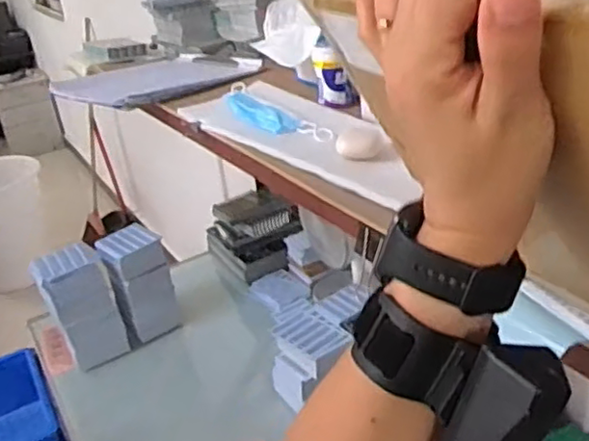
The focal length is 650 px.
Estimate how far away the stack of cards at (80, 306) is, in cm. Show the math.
Endpoints: (57, 249), (108, 362)
True span ≈ 27.6 cm
Apparent span = √((108 - 57)² + (362 - 249)²) = 124 px
Depth = focal length × true span / apparent span = 650 × 27.6 / 124 = 144.7 cm
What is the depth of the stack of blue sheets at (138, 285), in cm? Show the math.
Endpoints: (122, 228), (162, 336)
True span ≈ 27.0 cm
Apparent span = √((162 - 122)² + (336 - 228)²) = 115 px
Depth = focal length × true span / apparent span = 650 × 27.0 / 115 = 152.6 cm
